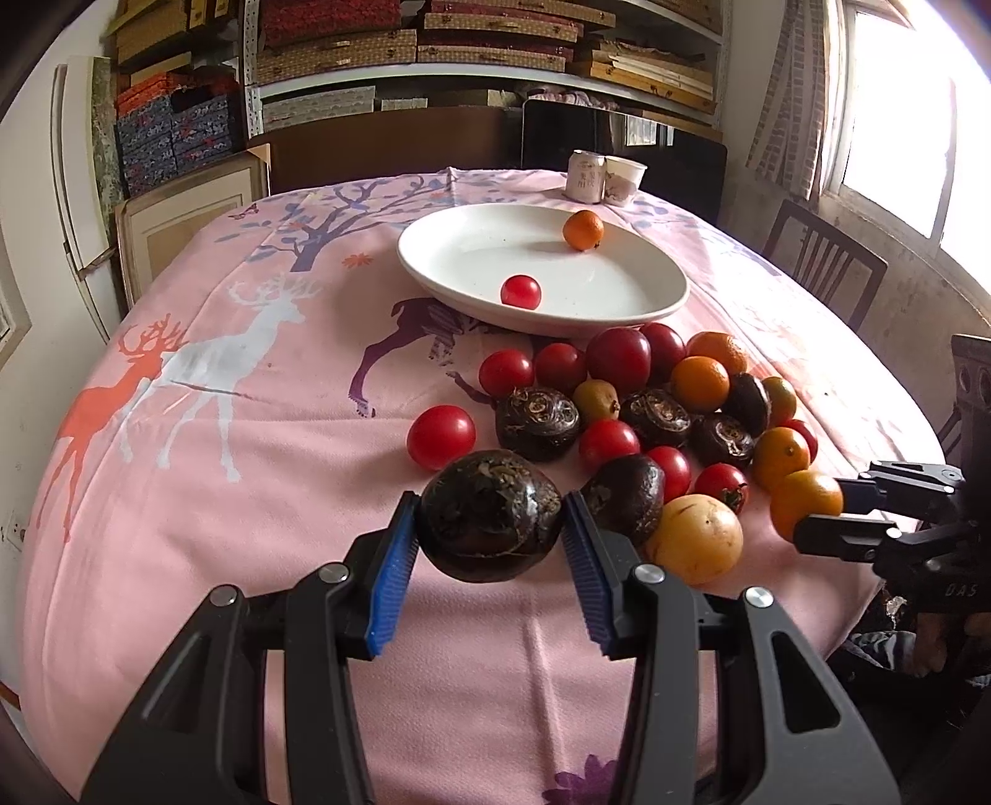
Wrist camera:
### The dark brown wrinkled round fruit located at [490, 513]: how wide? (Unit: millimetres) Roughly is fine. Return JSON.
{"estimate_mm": 42}

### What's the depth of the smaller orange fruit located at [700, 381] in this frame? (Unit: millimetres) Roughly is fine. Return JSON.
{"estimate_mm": 196}

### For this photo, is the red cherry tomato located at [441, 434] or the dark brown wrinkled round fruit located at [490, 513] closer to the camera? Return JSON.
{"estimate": "dark brown wrinkled round fruit"}

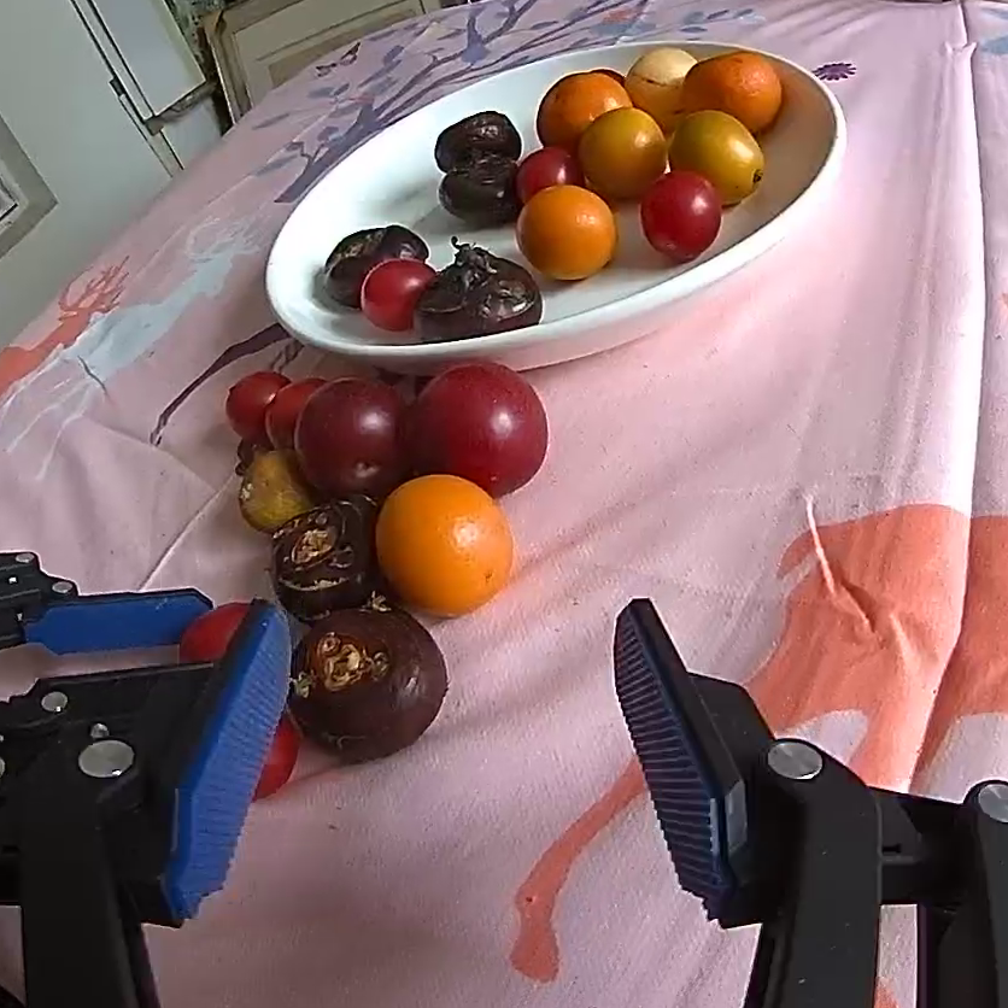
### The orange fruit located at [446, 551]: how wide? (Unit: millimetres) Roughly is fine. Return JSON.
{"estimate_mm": 35}

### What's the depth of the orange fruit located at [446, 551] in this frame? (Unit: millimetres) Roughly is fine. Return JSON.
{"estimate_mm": 178}

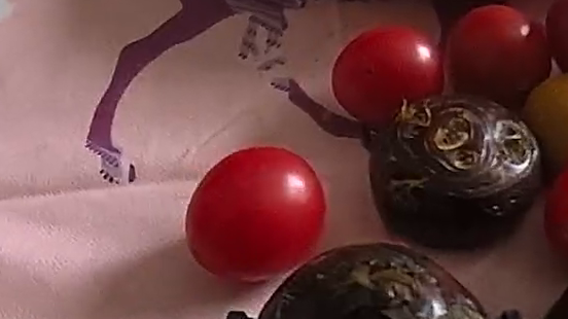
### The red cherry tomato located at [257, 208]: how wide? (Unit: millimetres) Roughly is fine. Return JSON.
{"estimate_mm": 31}

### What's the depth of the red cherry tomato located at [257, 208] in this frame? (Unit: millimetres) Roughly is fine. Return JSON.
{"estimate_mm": 132}

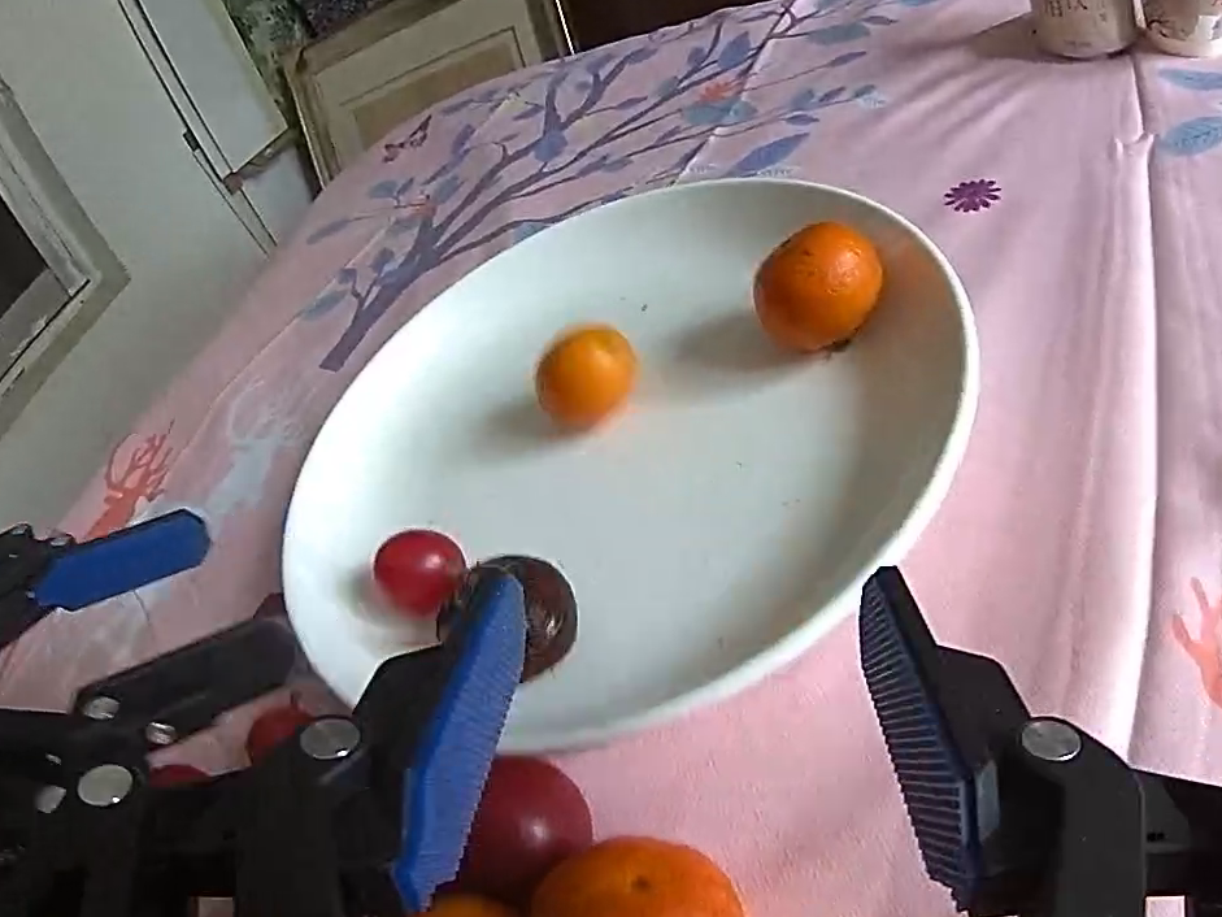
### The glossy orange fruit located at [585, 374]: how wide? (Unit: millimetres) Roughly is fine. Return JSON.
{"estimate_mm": 39}

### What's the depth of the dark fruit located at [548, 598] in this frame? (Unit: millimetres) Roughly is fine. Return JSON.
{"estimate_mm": 219}

